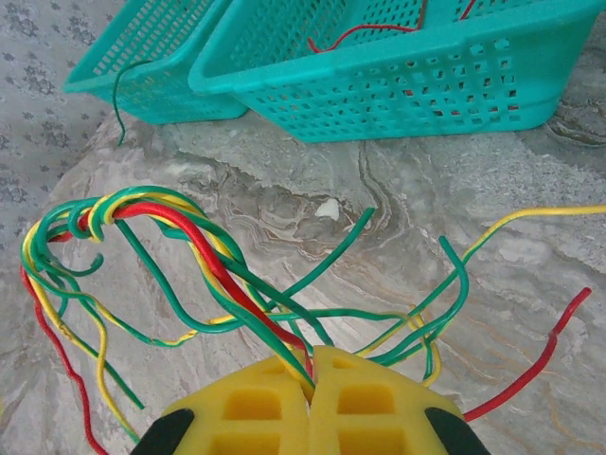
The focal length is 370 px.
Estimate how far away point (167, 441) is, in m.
0.056
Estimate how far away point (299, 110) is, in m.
0.266
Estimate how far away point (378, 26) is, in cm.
32.9
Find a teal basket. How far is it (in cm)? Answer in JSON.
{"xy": [489, 71], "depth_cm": 18.1}
